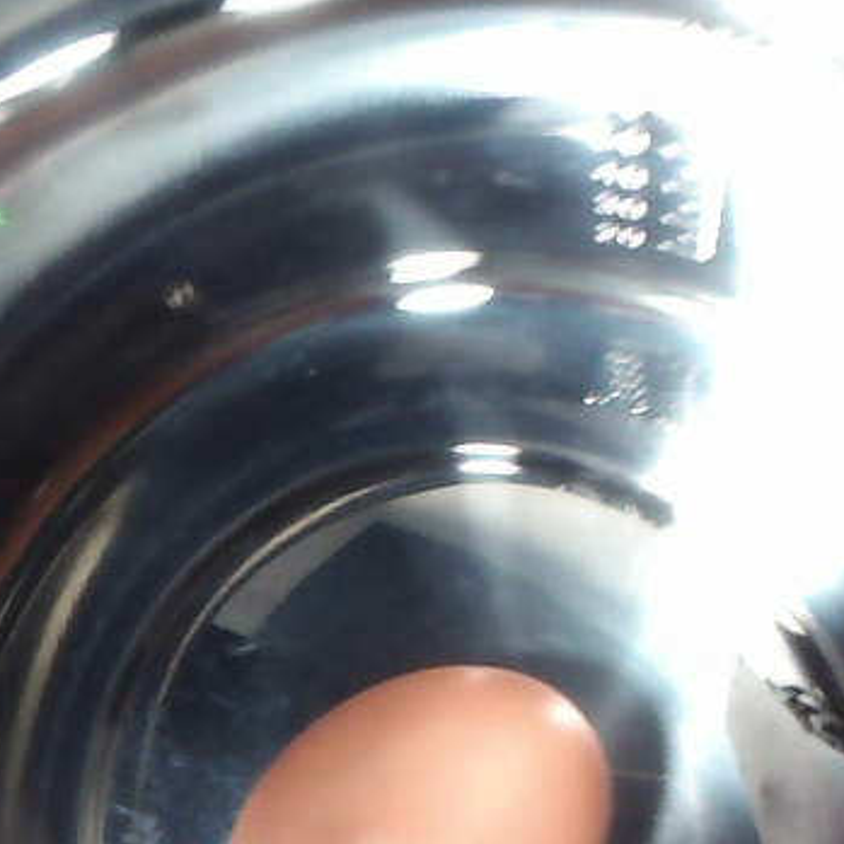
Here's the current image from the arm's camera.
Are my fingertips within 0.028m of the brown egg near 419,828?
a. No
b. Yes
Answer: b. Yes
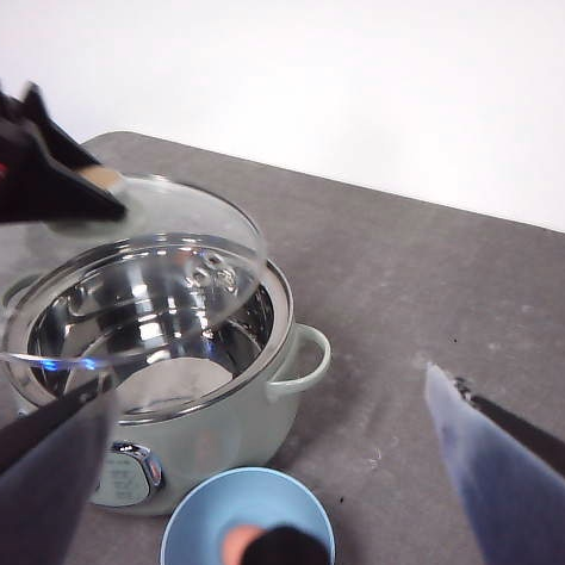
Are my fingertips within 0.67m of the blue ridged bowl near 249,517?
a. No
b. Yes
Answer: b. Yes
